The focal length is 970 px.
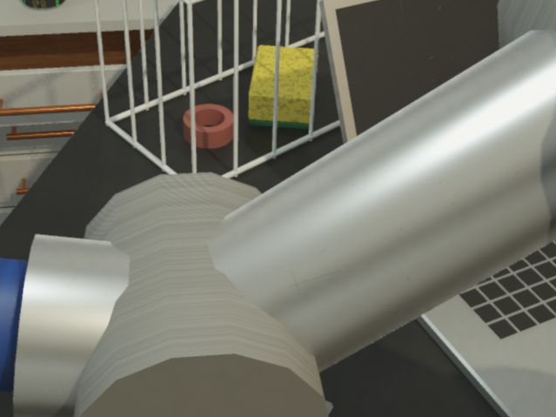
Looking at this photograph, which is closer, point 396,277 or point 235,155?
point 396,277

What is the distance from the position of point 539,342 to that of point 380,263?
0.420 metres

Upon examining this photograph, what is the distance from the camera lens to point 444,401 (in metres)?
0.706

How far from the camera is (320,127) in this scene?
0.978 m

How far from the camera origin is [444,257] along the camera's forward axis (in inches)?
14.16

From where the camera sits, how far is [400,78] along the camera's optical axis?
0.803 metres

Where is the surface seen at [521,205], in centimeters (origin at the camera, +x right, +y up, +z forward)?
(8.8, 0.1, 35.2)

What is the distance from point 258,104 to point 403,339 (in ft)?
1.026

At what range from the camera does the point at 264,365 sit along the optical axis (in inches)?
13.65

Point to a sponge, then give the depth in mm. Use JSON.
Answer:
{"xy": [289, 87], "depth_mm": 965}

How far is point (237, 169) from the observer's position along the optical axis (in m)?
0.908

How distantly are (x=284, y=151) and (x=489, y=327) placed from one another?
286 mm

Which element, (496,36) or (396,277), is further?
(496,36)

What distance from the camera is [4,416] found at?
682 millimetres

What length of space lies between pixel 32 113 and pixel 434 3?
739 mm

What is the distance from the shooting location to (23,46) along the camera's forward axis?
5.089ft

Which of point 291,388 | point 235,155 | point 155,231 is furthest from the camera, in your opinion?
point 235,155

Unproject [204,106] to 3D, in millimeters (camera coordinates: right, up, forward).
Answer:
(-73, 101, 967)
